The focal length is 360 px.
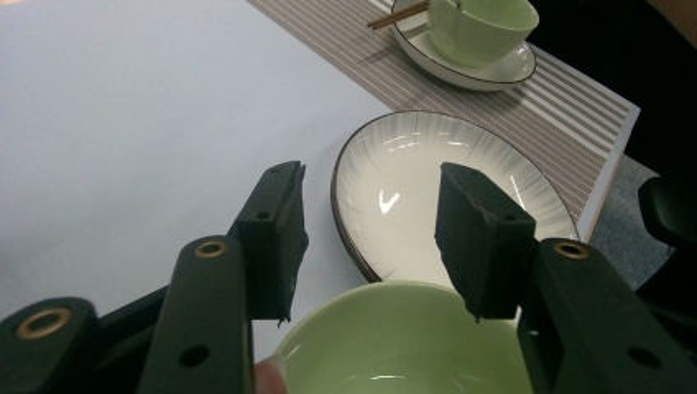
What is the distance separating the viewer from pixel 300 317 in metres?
0.214

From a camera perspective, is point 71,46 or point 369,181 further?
point 71,46

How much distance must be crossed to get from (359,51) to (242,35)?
0.124 meters

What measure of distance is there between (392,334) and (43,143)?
0.262 metres

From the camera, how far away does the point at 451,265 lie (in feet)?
0.321

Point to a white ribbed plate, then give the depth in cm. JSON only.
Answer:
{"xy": [408, 204], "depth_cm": 27.1}

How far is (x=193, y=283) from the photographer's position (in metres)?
0.064

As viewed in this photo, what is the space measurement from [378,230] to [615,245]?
4.584 ft

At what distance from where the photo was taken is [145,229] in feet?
0.735

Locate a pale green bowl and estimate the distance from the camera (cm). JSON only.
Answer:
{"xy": [411, 352], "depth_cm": 15.8}

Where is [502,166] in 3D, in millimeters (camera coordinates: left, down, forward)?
(-129, -25, 298)

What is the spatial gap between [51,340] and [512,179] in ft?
0.995

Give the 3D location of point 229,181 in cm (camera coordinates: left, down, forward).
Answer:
(8.6, -1.1, 25.9)

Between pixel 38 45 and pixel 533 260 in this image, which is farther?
pixel 38 45

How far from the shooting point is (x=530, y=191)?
0.287 metres

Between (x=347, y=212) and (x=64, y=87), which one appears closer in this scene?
(x=347, y=212)

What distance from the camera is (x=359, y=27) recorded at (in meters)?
0.425

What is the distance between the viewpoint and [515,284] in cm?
7.9

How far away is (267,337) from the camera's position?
0.204 m
